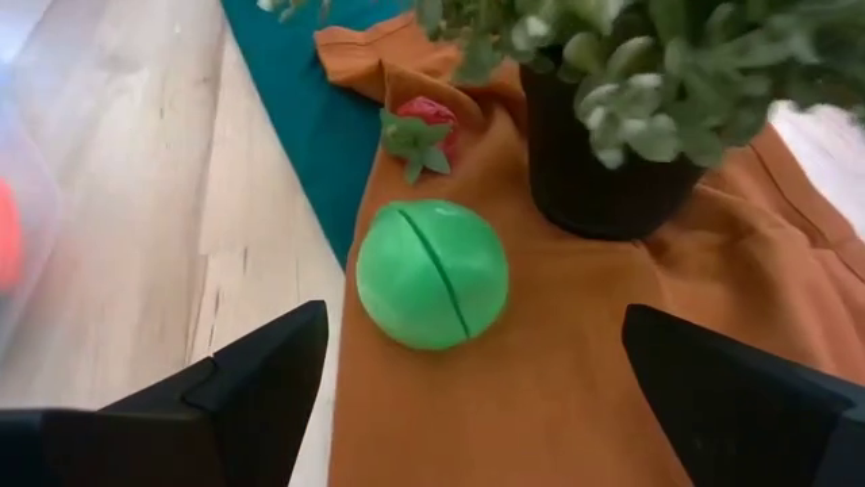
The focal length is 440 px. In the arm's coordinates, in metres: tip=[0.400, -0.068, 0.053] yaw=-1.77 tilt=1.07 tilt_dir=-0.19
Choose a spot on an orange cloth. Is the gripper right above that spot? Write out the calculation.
Orange cloth: pixel (515, 410)
Where the gripper would land: (462, 400)
Gap right in the picture ≈ 0.017 m
Gap up in the picture ≈ -0.004 m
Picture right, in the arm's axes = (cos(yaw), sin(yaw)) = (cos(-1.77), sin(-1.77)) = (-0.198, -0.980)
Picture up, in the arm's axes = (-sin(yaw), cos(yaw)) = (0.980, -0.198)
Move = gap right × picture right + gap up × picture up = 0.017 × (-0.198, -0.980) + (-0.004) × (0.980, -0.198) = (-0.007, -0.016) m
Target = tip + move = (0.400, -0.068) + (-0.007, -0.016) = (0.393, -0.084) m
Length of the move = √((-0.007)² + (-0.016)²) = 0.017 m
Lined up (within 0.02 m)? 0.017 < 0.02, so yes
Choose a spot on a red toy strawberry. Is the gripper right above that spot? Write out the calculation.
Red toy strawberry: pixel (419, 129)
Where the gripper would land: (462, 400)
Gap right in the picture ≈ -0.014 m
Gap up in the picture ≈ 0.111 m
Picture right, in the arm's axes = (cos(yaw), sin(yaw)) = (cos(-1.77), sin(-1.77)) = (-0.198, -0.980)
Picture up, in the arm's axes = (-sin(yaw), cos(yaw)) = (0.980, -0.198)
Move = gap right × picture right + gap up × picture up = -0.014 × (-0.198, -0.980) + 0.111 × (0.980, -0.198) = (0.112, -0.008) m
Target = tip + move = (0.400, -0.068) + (0.112, -0.008) = (0.512, -0.076) m
Length of the move = √(0.112² + (-0.008)²) = 0.112 m
Lined up (within 0.02 m)? 0.112 ≥ 0.02, so no
